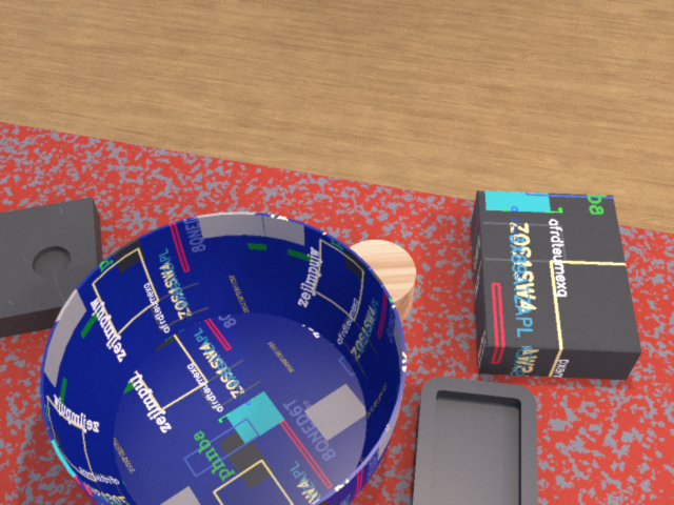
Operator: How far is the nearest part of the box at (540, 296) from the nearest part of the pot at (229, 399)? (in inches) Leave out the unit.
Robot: 2.2
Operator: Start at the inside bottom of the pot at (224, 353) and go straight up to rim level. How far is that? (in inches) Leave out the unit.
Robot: 2.9
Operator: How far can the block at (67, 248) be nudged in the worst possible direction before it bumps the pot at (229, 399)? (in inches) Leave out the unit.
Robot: 1.3
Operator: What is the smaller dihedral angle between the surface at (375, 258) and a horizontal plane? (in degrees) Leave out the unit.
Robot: 0
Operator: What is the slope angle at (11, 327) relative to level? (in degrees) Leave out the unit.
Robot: 90
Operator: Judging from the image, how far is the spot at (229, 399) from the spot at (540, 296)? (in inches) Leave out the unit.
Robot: 7.3
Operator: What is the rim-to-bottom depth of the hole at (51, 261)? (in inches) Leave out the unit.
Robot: 0.2
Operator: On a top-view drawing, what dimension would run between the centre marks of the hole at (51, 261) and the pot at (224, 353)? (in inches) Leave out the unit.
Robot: 6.1
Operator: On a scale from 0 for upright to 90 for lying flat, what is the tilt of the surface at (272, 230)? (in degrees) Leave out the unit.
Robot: 2
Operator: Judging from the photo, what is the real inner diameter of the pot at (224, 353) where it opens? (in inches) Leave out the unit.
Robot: 6.7
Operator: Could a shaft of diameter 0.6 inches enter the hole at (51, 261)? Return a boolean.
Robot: True
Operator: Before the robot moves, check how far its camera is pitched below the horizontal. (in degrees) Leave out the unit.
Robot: 54
